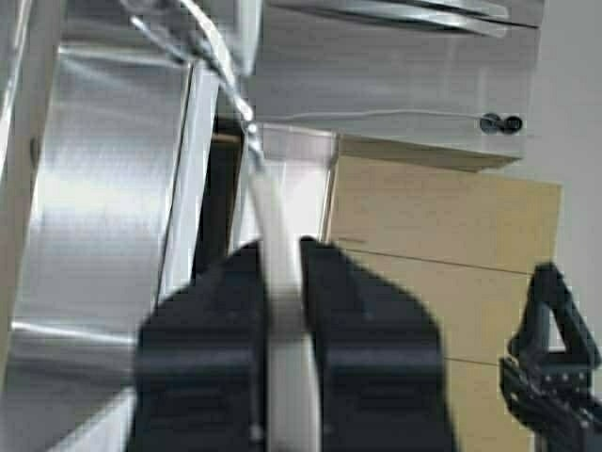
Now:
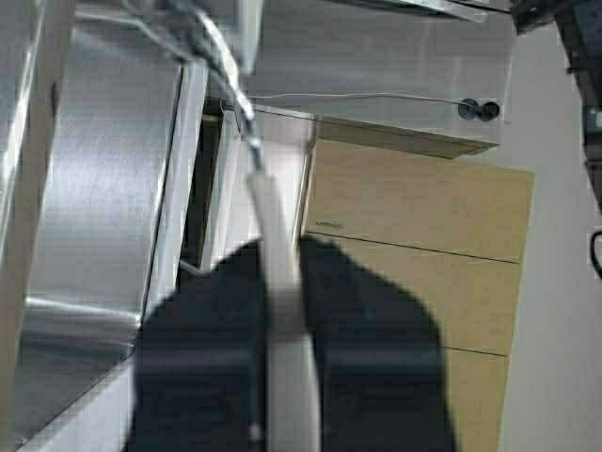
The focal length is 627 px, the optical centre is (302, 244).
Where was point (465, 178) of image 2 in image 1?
[490, 192]
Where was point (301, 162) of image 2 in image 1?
[324, 177]
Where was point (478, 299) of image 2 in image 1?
[504, 315]
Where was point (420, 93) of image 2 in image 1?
[442, 108]
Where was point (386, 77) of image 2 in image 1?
[407, 93]
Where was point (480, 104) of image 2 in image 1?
[502, 119]
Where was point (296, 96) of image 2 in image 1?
[318, 113]
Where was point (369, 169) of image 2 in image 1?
[392, 184]
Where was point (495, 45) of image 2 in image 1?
[518, 59]
